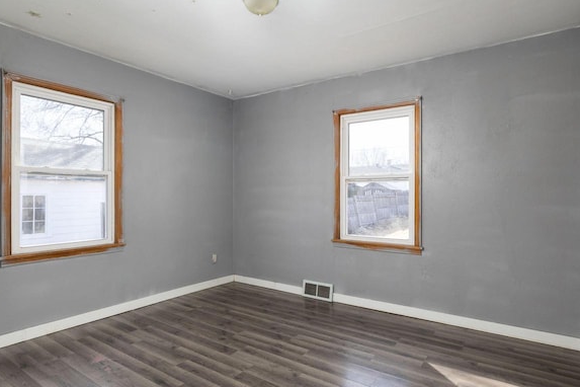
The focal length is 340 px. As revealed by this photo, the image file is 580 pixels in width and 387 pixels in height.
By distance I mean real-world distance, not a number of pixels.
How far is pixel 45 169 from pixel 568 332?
4875 mm

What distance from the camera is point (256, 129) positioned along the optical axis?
16.4 feet

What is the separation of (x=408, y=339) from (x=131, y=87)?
3.90 m

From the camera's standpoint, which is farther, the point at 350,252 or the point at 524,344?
the point at 350,252

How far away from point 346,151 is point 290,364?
2.53m

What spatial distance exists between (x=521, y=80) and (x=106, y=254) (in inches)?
175

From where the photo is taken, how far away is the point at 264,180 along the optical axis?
4.91m

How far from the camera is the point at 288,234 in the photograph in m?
4.65

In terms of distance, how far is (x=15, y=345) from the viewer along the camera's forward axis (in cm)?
297

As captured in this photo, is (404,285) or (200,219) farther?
(200,219)

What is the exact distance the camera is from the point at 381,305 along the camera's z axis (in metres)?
3.85

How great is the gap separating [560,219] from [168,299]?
13.8 feet

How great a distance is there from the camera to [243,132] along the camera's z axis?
5.14m

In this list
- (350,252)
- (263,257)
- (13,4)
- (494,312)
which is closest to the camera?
(13,4)

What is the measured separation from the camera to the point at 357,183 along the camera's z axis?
4.16 meters

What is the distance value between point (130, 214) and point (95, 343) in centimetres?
142

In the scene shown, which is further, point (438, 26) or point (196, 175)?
point (196, 175)

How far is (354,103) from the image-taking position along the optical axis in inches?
162

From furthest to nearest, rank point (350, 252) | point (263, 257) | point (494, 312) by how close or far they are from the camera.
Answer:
1. point (263, 257)
2. point (350, 252)
3. point (494, 312)

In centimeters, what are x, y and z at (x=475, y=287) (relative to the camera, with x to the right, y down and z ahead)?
(180, 91, 330)

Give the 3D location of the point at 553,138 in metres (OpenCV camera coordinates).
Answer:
(2.30, -0.48, 2.96)

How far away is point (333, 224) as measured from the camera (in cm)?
425

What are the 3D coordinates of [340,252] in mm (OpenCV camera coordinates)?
(622, 725, 4196)
